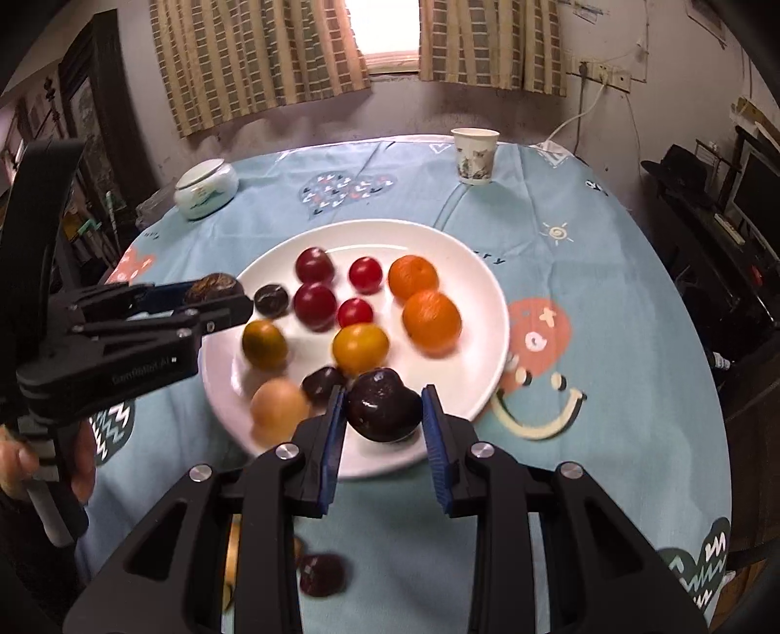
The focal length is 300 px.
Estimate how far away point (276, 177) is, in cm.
52.0
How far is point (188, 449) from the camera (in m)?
0.198
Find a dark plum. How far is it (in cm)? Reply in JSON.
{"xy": [383, 407], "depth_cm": 11.4}
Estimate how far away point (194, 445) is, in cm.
20.1
